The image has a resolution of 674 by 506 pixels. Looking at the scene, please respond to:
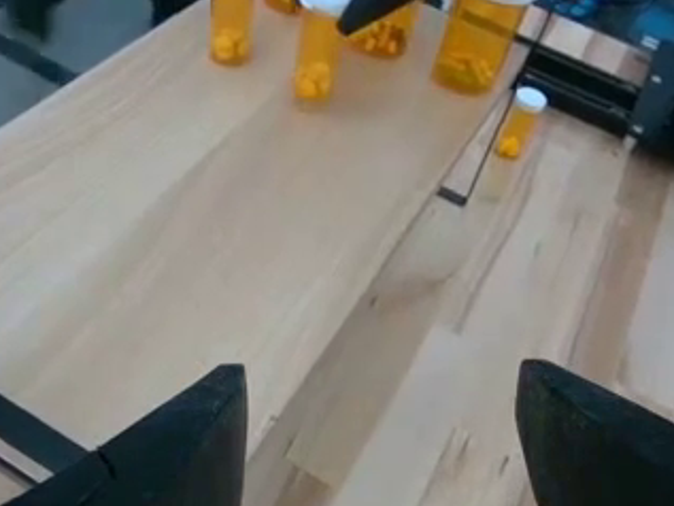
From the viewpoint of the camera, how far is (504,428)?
44.8 centimetres

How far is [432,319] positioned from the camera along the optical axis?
1.631 feet

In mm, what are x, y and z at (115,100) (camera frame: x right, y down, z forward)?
(-117, -80, 364)

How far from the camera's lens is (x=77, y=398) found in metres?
0.25

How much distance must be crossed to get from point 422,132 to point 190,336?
190 mm

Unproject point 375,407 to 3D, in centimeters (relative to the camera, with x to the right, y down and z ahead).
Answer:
(2.4, 9.9, 44.1)

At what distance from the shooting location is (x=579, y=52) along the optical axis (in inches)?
31.02

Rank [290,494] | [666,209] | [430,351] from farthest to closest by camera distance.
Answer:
1. [666,209]
2. [430,351]
3. [290,494]

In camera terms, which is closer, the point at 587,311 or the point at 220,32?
the point at 220,32

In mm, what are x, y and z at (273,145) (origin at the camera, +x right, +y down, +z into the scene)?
(-34, -56, 364)

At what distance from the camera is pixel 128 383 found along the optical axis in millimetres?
257

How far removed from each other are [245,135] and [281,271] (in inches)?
3.69

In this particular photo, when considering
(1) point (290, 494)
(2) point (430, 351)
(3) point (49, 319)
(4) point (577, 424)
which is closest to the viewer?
(4) point (577, 424)

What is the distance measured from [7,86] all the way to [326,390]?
69.62 inches

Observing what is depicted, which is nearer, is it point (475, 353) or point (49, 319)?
point (49, 319)

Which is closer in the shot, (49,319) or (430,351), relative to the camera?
(49,319)

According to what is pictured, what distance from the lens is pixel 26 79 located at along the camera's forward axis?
1.90m

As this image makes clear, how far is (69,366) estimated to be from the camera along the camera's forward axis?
25.7 cm

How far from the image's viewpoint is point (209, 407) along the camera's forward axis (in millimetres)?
86

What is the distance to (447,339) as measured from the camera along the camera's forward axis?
489mm

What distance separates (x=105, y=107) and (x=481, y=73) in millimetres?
220

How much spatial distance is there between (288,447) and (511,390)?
6.34 inches

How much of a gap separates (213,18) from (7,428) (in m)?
0.26
